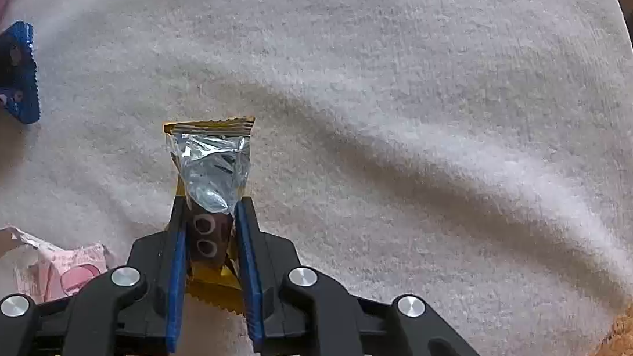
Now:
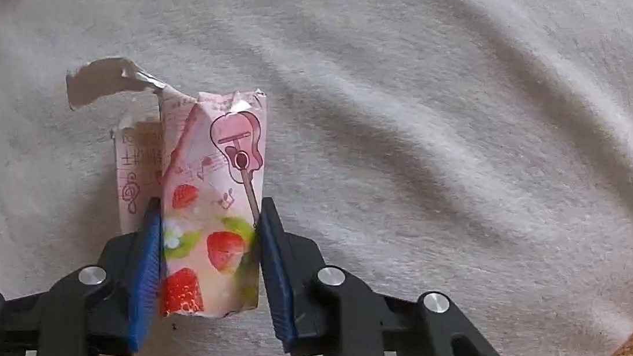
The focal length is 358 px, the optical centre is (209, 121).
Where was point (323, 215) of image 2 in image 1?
hidden
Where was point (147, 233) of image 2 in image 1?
on the gripper
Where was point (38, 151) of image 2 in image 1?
out of view
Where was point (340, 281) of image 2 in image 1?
on the gripper
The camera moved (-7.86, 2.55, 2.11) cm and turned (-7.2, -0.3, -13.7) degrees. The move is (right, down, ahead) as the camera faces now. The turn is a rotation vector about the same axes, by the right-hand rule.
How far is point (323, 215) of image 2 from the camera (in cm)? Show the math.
In image 1: hidden, so can't triangulate
Depth by eye ≈ 13.4 cm
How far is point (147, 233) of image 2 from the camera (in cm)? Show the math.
In image 1: it moves with the camera, so can't triangulate
Depth by eye ≈ 9.6 cm
